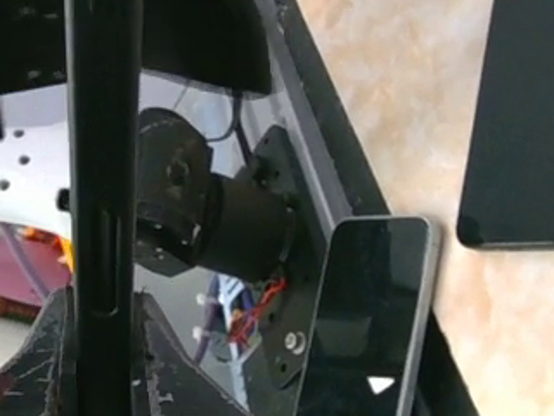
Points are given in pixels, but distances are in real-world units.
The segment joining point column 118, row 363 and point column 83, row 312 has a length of 1.0 cm.
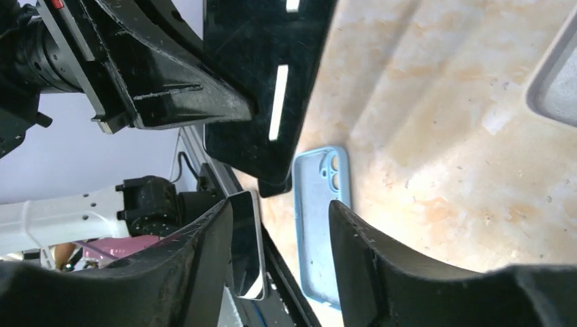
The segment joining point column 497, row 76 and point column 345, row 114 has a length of 12.4 cm.
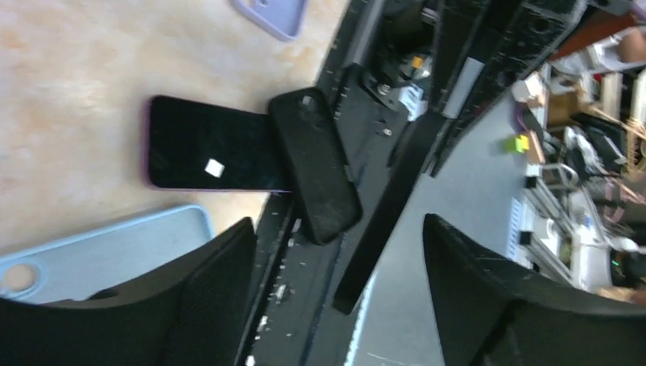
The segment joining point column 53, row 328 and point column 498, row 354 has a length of 7.5 cm.
